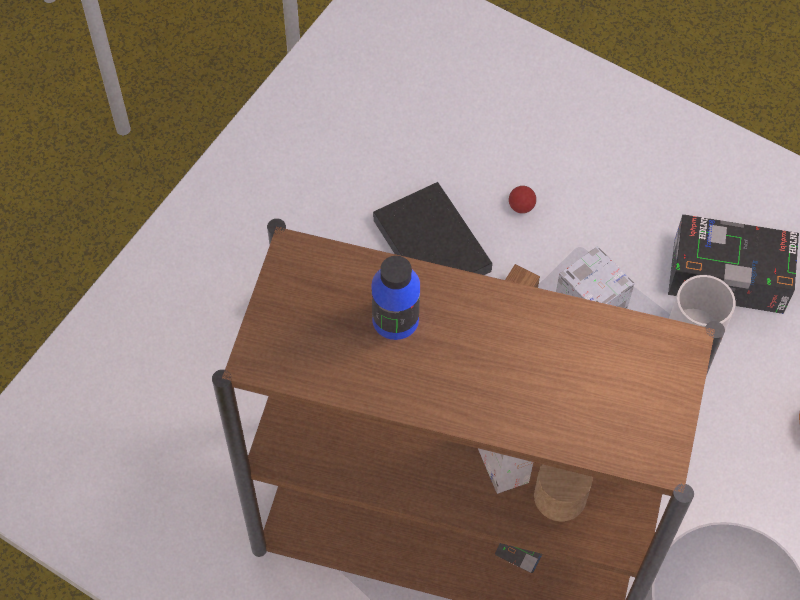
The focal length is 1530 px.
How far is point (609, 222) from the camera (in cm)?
218.8
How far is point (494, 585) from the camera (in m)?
1.91
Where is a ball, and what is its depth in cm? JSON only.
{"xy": [522, 199], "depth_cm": 216.2}
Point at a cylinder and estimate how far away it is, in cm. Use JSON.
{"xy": [561, 493], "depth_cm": 165.1}
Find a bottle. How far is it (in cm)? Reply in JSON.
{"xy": [395, 299], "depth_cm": 146.7}
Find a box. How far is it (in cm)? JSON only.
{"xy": [737, 260], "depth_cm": 208.0}
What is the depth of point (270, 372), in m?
1.51
